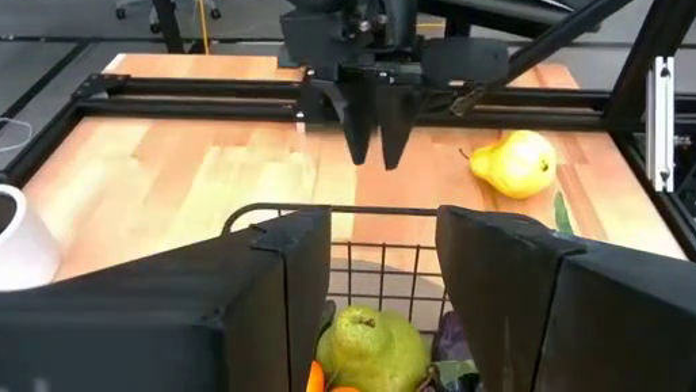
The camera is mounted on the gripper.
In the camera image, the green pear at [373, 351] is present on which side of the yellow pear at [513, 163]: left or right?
Left.
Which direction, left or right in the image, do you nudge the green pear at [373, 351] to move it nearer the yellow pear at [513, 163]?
Right.
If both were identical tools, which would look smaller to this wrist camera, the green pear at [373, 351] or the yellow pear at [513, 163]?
The yellow pear.
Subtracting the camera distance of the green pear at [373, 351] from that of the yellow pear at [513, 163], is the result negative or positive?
Positive.
